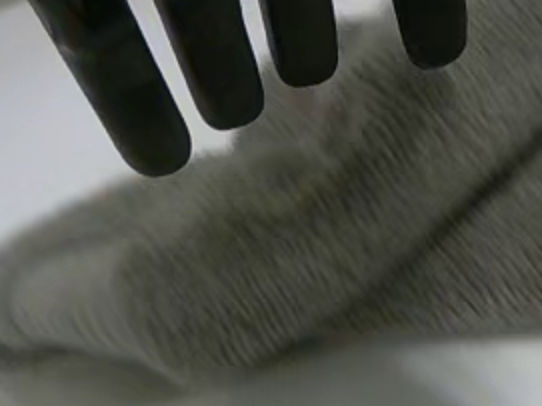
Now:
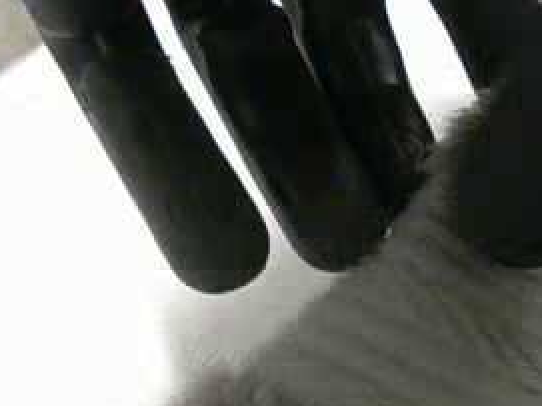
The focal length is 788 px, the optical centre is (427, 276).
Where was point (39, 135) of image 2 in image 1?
out of view
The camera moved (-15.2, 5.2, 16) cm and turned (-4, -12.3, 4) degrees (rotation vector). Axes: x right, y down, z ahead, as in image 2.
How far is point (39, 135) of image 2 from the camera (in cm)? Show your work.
In image 1: out of view, so can't triangulate
Depth by eye ≈ 36.4 cm
